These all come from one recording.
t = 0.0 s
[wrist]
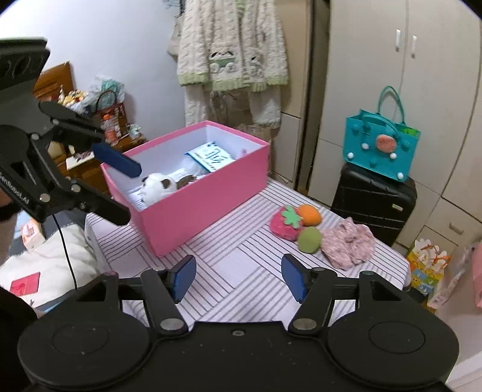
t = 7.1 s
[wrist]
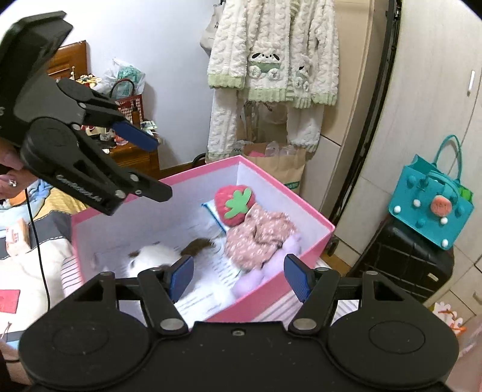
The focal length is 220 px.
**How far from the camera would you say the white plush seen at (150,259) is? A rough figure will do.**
250 millimeters

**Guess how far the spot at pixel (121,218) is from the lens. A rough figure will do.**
296 millimeters

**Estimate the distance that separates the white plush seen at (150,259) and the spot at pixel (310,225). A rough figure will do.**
212 millimeters

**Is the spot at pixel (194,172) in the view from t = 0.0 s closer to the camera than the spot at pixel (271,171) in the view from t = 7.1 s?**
yes

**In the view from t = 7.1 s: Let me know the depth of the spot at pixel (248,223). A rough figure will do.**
306 millimeters

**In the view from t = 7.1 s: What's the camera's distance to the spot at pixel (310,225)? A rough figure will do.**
298 millimeters

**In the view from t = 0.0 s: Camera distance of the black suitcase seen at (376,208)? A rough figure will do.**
800 millimeters

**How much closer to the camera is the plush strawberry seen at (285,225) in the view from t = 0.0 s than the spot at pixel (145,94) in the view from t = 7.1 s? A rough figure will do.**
729 millimeters

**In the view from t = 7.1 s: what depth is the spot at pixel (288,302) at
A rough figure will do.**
302 millimeters

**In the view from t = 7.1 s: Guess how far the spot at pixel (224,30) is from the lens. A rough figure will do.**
582 millimeters

